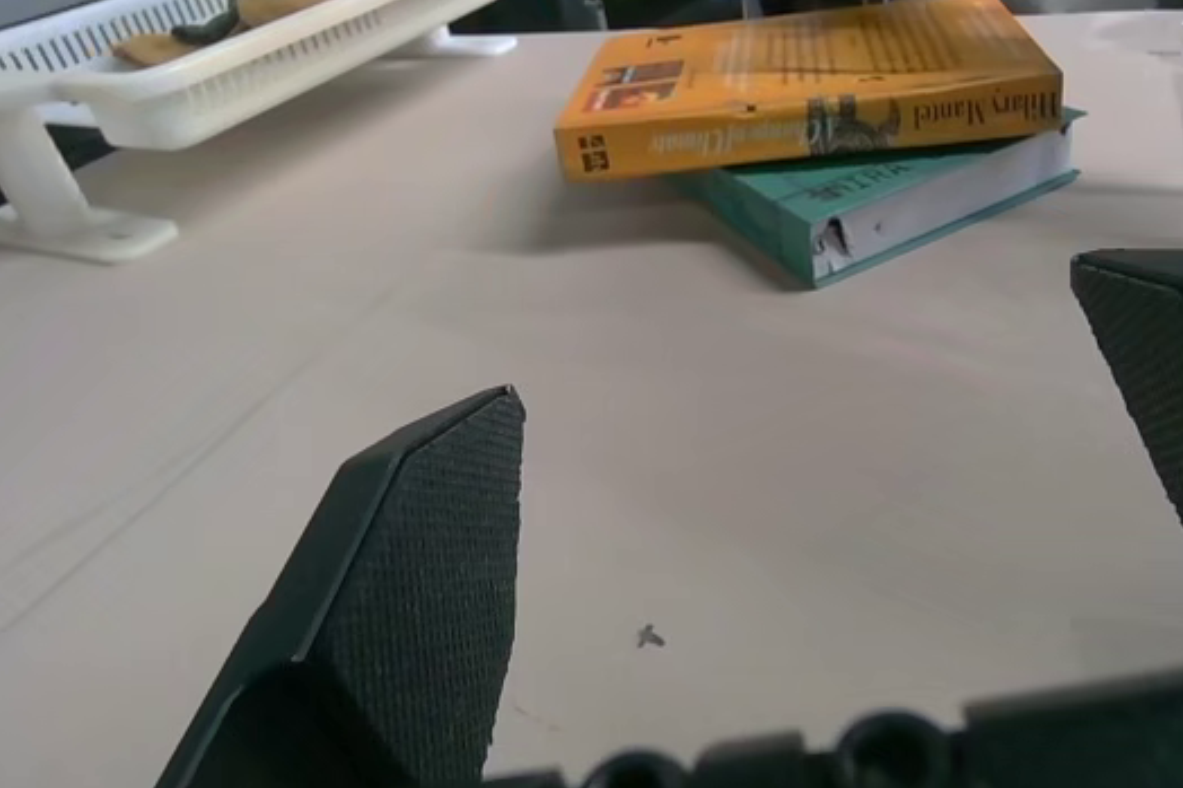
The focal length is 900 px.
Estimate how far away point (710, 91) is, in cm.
41.8
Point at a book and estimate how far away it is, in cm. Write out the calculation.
Location: (906, 73)
Endpoints: (566, 111), (1048, 59)
Span in pixels = sqrt((1048 - 566)^2 + (111 - 59)^2) = 485 px
True span: about 22.3 cm
Depth = focal length * true span / span in pixels = 900 * 22.3 / 485 = 41.4 cm
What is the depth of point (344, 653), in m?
0.064
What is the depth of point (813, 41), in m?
0.464
